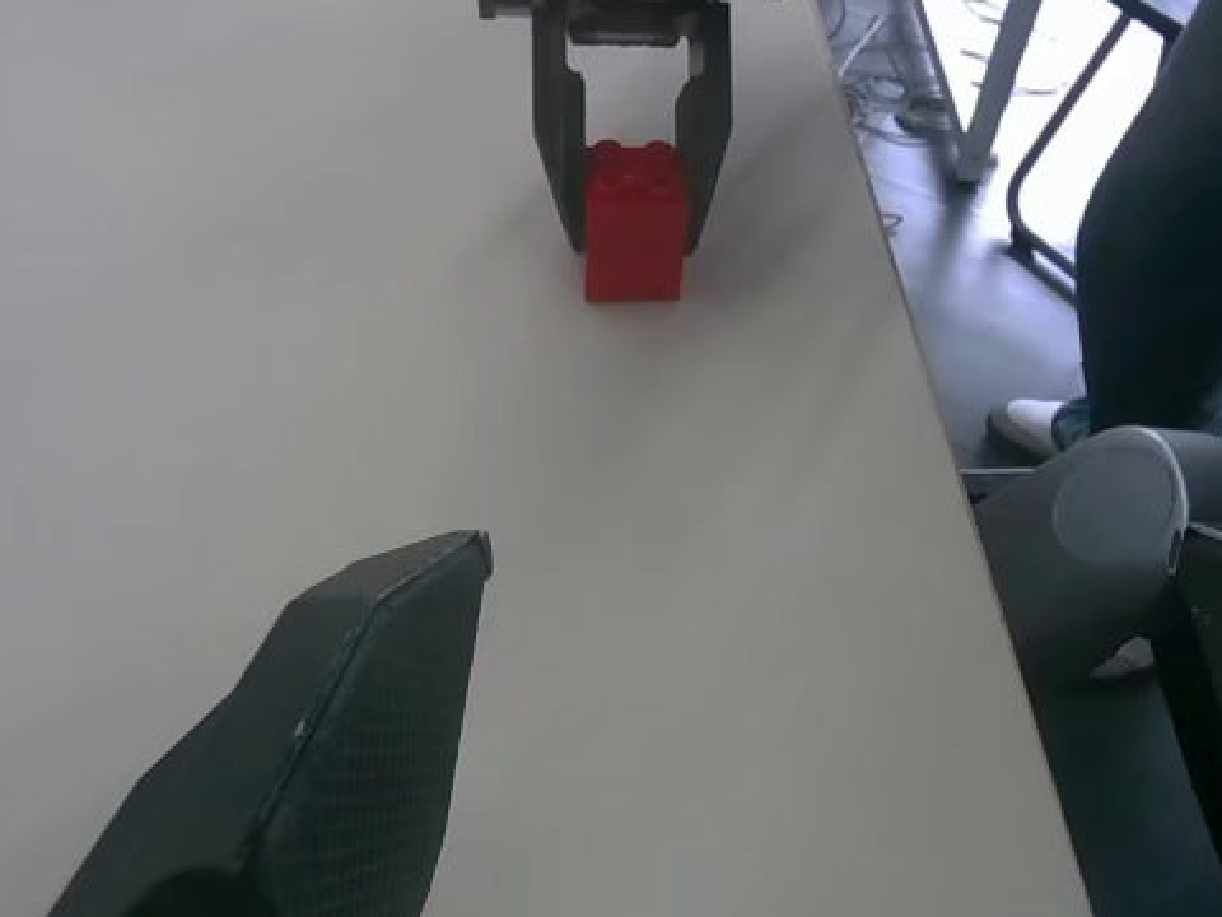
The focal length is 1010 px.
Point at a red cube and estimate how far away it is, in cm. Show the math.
Location: (635, 225)
Endpoints: (636, 146), (636, 301)
Size in pixels = 301 - 146 = 155 px
Physical size ≈ 4.7 cm
Depth = focal length × physical size / size in pixels = 1010 × 4.7 / 155 = 30.6 cm
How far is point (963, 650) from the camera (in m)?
0.241
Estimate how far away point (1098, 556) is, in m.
0.462
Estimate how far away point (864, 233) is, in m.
0.334
